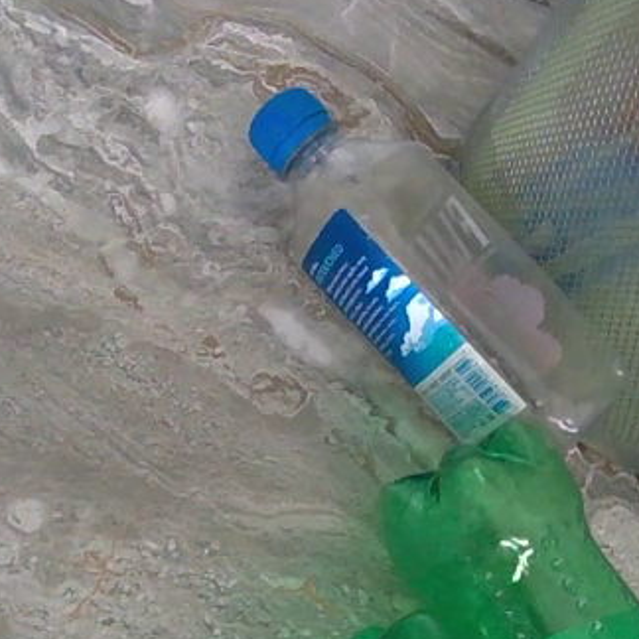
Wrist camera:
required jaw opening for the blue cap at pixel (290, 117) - 1.2 in.
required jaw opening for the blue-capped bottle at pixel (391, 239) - 2.5 in.
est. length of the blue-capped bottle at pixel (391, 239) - 6.3 in.
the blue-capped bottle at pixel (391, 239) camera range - 10.2 in.
